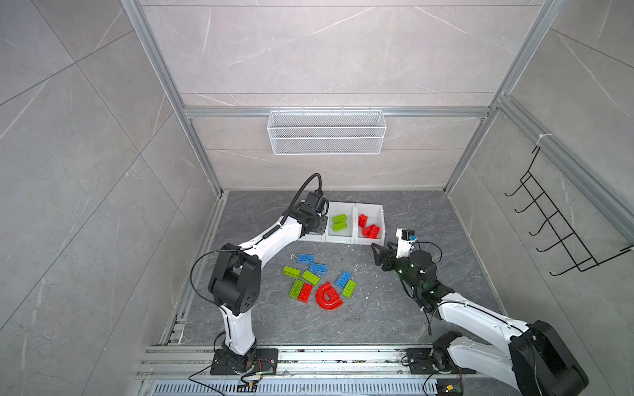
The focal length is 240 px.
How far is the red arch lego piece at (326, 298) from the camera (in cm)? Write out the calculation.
Physical size ≈ 9.4 cm
Opposite edges: (319, 286), (334, 309)
Apparent size = √((334 - 319)² + (309 - 286)²) = 27 px
Depth = focal length × physical size / apparent size = 240 × 9.4 / 27 = 83.6 cm
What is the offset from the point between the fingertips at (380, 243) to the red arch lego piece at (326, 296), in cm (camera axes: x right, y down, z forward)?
-18.7, 20.1, 3.7
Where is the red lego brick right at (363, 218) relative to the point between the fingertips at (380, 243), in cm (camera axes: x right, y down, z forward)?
-2.6, -7.9, 20.1
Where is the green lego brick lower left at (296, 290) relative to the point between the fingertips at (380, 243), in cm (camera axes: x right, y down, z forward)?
-29.9, 17.9, 3.8
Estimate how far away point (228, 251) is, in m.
0.505
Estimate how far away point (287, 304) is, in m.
0.868
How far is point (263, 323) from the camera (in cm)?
82.9
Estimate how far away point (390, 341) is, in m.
0.792
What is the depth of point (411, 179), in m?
1.222
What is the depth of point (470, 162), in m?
1.111
